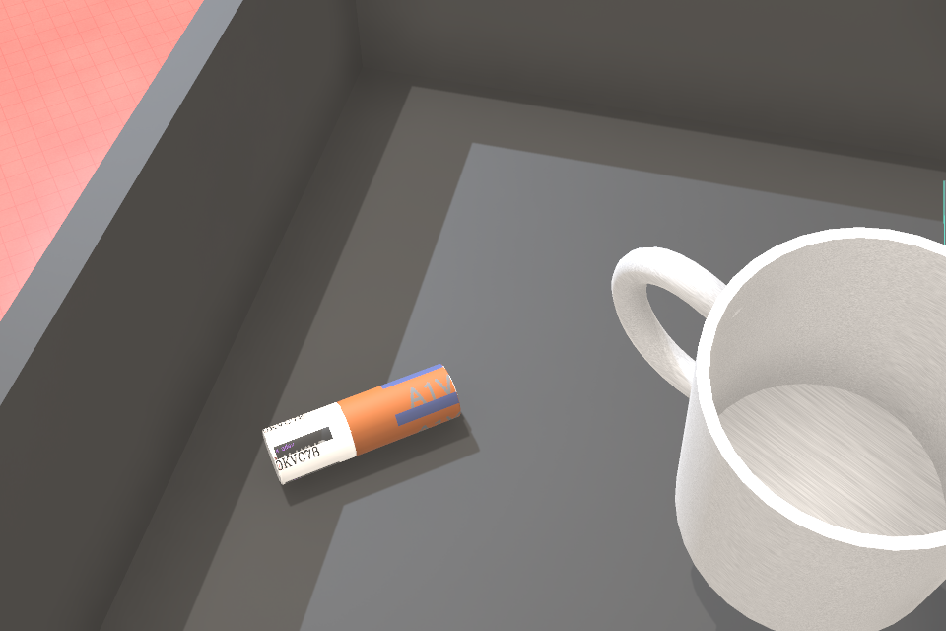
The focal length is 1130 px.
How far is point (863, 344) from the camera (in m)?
0.322
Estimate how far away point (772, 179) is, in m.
0.502
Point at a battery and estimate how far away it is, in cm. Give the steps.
Location: (361, 423)
Endpoints: (270, 458), (454, 388)
Span in the image = √((454 − 270)² + (458 − 388)²) = 197 px
Physical span ≈ 7.0 cm
Depth = focal length × physical span / span in the image = 1130 × 7.0 / 197 = 40.2 cm
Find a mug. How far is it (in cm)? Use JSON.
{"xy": [809, 423], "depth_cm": 34.6}
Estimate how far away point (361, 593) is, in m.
0.383
